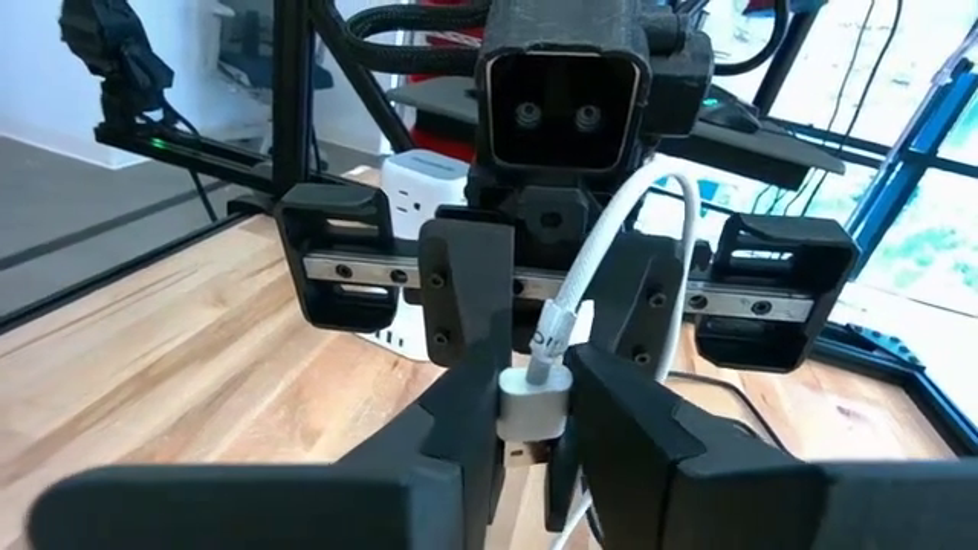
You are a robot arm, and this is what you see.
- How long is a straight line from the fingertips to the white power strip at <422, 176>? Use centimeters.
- 26.3 centimeters
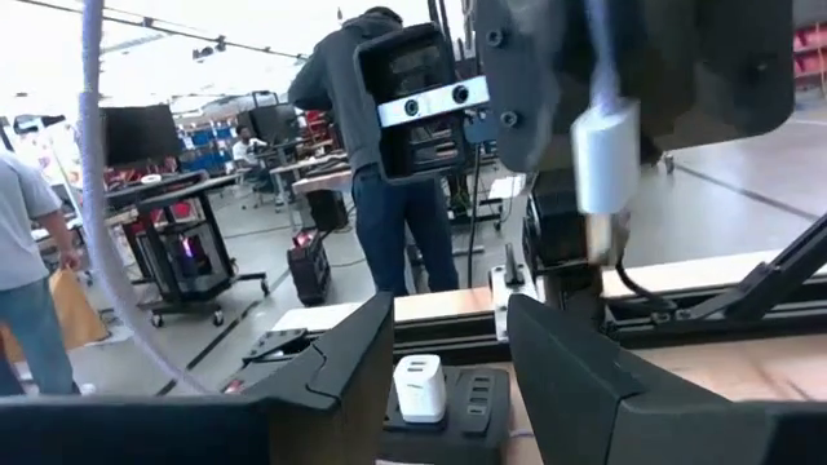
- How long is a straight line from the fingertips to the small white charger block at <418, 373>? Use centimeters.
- 22.4 centimeters
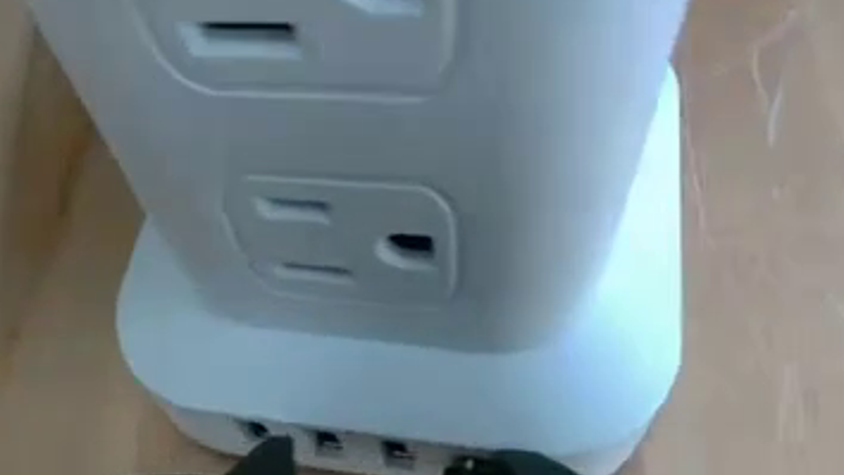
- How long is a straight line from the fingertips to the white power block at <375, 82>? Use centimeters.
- 5.8 centimeters
